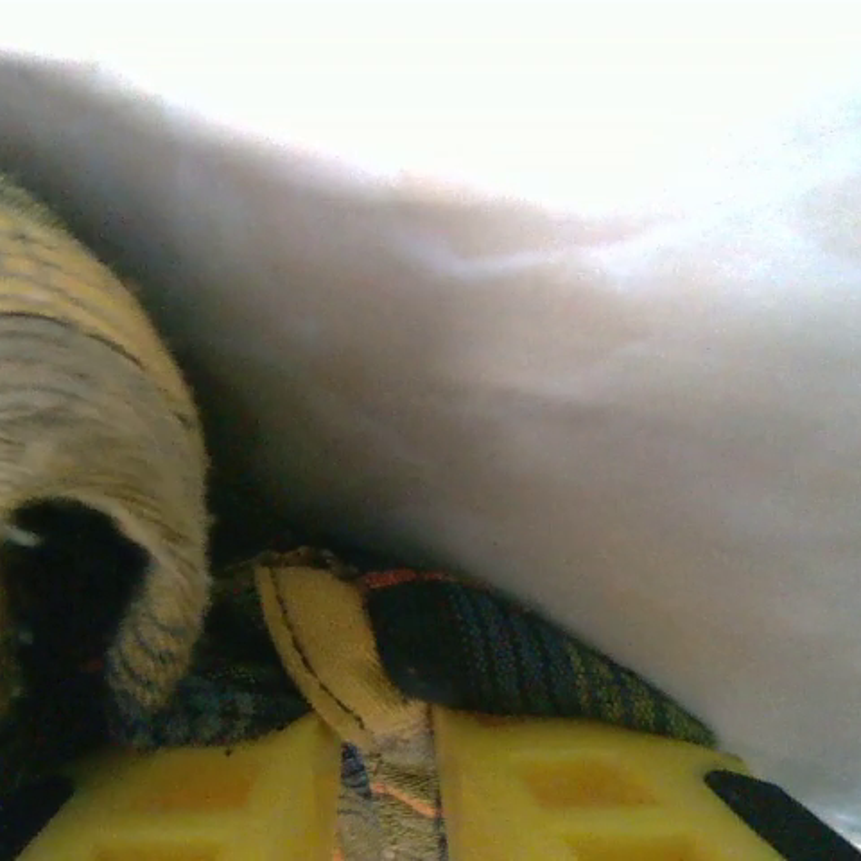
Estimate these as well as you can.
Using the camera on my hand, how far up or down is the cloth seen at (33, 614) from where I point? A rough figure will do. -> Up by 3 centimetres.
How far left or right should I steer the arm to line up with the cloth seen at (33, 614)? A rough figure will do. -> Left by 3 centimetres.
